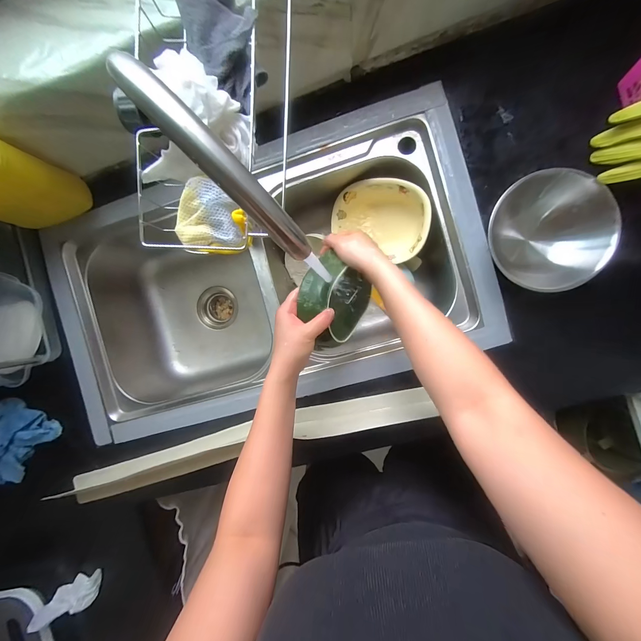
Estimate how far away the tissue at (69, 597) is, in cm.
55.5
